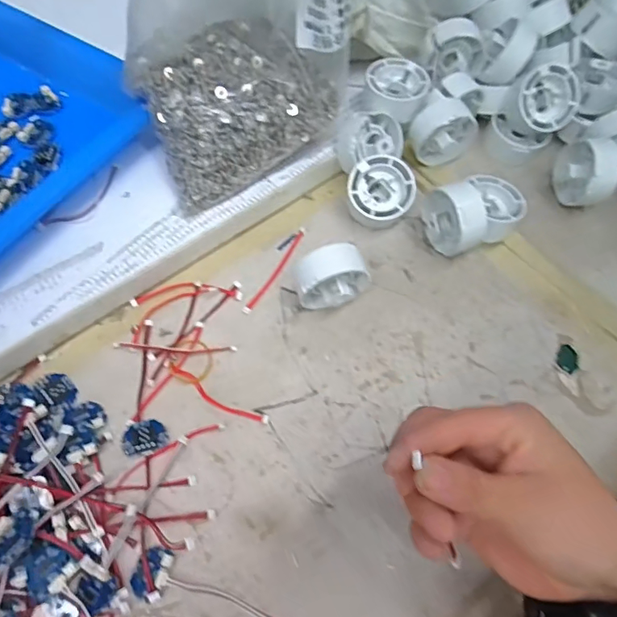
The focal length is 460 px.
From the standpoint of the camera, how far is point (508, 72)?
0.435 metres

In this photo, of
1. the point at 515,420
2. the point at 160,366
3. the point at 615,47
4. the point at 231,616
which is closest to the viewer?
the point at 515,420

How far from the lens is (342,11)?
30.7 cm

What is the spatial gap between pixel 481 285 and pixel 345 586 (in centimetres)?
25.0

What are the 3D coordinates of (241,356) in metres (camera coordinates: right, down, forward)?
(-0.050, 0.035, 0.338)

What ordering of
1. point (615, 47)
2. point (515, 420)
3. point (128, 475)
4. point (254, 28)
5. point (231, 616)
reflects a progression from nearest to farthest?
point (515, 420), point (231, 616), point (128, 475), point (254, 28), point (615, 47)

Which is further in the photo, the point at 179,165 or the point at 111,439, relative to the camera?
the point at 179,165

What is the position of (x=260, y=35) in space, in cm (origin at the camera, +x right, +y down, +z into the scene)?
(-3.7, -21.2, 36.6)

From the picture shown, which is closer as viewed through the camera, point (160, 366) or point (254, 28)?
point (160, 366)

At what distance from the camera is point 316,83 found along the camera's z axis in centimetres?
36.6

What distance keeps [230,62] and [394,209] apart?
16.6cm

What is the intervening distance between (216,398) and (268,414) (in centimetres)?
3.9

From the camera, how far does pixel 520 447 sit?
0.202 meters

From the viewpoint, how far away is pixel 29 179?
1.167 ft

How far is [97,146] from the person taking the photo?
380mm

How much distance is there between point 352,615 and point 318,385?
142 millimetres

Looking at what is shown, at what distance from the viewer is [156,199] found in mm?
366

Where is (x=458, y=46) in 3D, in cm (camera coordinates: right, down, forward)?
(13.2, -23.0, 42.1)

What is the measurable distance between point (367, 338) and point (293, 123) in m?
0.172

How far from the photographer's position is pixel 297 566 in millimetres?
275

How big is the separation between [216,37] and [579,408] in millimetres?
386

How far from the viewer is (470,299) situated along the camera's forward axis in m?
0.379
